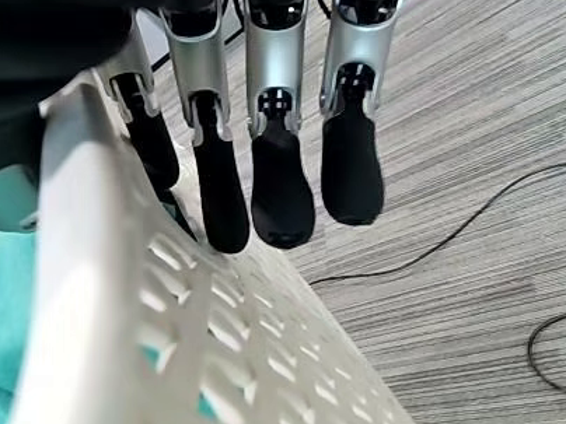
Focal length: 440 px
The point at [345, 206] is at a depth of 0.114 m.
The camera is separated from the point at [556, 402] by 0.618 m.
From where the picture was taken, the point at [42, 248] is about 0.065 m away.
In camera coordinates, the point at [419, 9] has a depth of 1.250 m.
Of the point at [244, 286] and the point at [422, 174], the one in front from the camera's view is the point at [244, 286].
